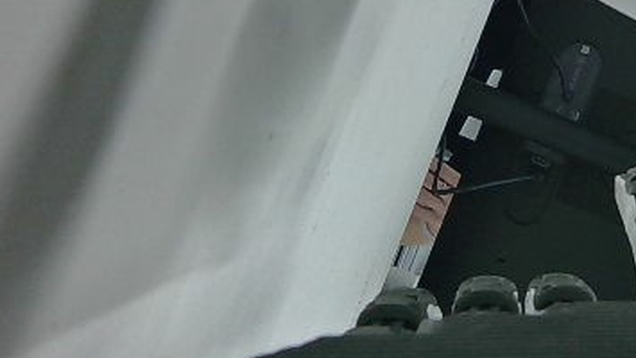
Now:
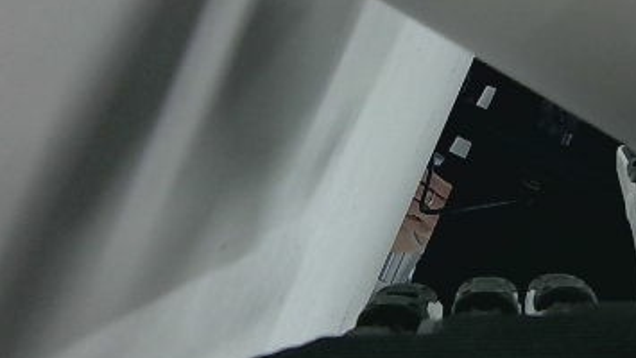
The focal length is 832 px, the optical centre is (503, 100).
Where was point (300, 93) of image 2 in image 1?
[332, 9]
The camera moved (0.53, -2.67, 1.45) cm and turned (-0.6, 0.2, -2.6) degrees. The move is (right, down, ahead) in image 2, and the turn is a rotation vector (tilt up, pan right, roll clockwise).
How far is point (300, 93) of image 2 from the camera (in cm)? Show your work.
Match in image 1: (332, 9)
Lens distortion: small
Corrected for the turn = (332, 9) rotated by (0.6, -0.2, 2.6) degrees = (333, -8)
Disparity in y = -8 − 93 = -101 px
Pixels from centre = -8 − 100 = -108 px
Depth = (focal length × move down − pixels from centre × move ahead) / disparity = (832 × (-2.67) − (-108) × 1.45) / (-101) = (-2221.44 − (-156.6)) / (-101) = -2064.84 / (-101) = 20.4 cm
